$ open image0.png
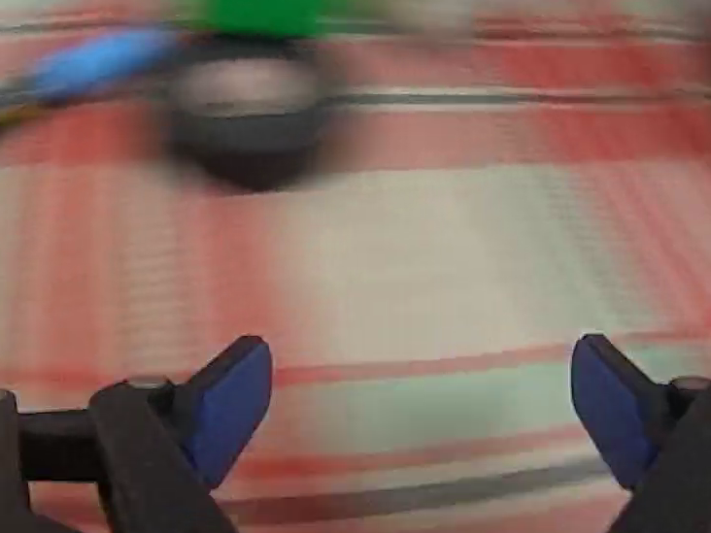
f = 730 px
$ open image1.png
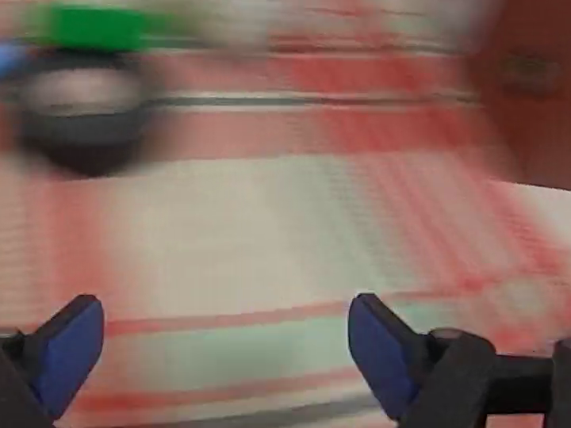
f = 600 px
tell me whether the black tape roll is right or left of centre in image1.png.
Left.

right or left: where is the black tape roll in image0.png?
Left.

